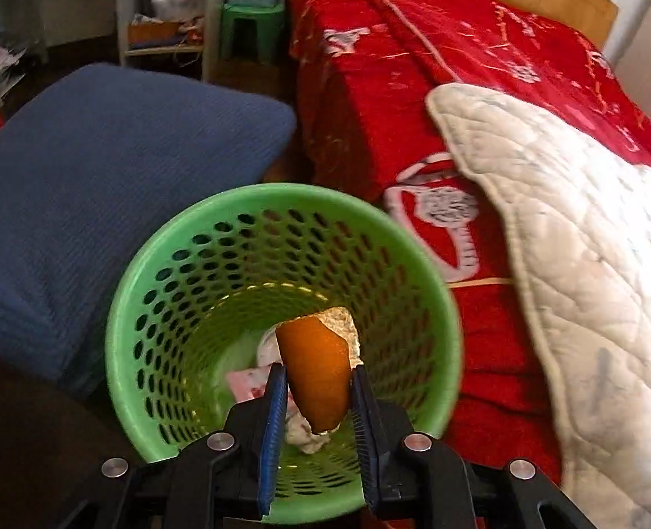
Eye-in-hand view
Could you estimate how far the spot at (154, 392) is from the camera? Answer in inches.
From the lens, the spot at (154, 392) is about 9.6 inches away.
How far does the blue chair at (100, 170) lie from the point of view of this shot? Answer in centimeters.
The camera is separated from the blue chair at (100, 170) by 30.2 centimeters.
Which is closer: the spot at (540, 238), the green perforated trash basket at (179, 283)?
Of the spot at (540, 238) and the green perforated trash basket at (179, 283), the lower depth value goes to the spot at (540, 238).
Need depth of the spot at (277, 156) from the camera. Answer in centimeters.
The spot at (277, 156) is at a depth of 39.5 centimeters.
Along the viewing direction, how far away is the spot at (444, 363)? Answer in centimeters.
Relative to the camera, the spot at (444, 363) sits at a depth of 24.6 centimeters.
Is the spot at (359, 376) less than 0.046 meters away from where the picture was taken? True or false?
false
